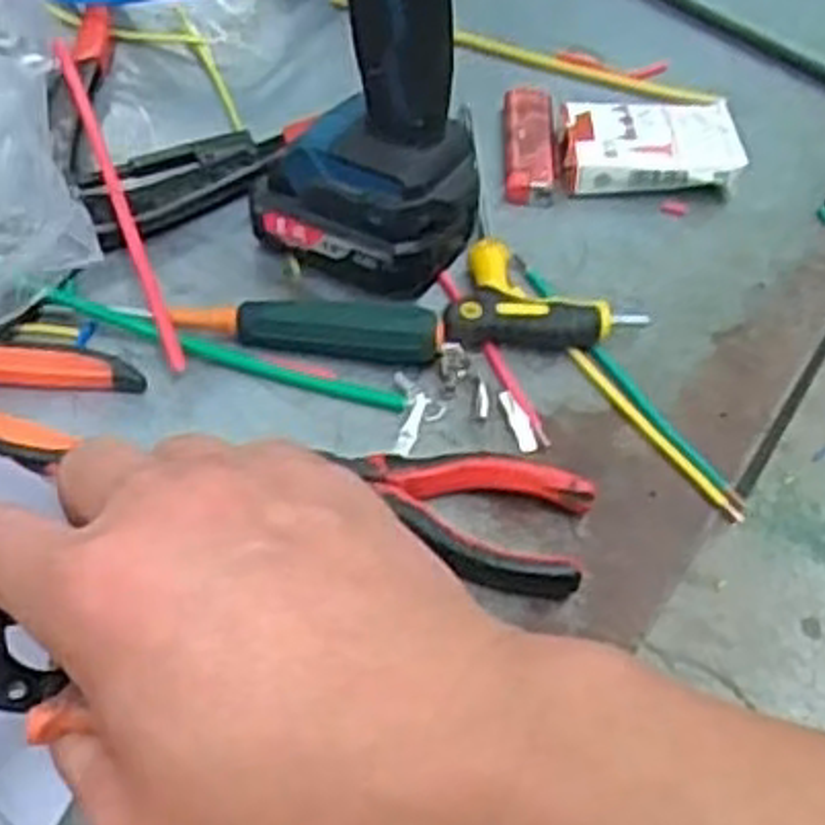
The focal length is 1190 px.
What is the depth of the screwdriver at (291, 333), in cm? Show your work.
Edge pixels: (171, 312), (443, 339)
Physical size across the view ≈ 11.7 cm
Size in the image = √((443 - 171)² + (339 - 312)²) = 273 px
Distance = focal length × physical size / size in the image = 1190 × 11.7 / 273 = 51.0 cm
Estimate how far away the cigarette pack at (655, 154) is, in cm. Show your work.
Edge pixels: (561, 155), (748, 154)
Physical size across the view ≈ 9.4 cm
Size in the image = √((748 - 561)² + (155 - 154)²) = 187 px
Distance = focal length × physical size / size in the image = 1190 × 9.4 / 187 = 59.8 cm
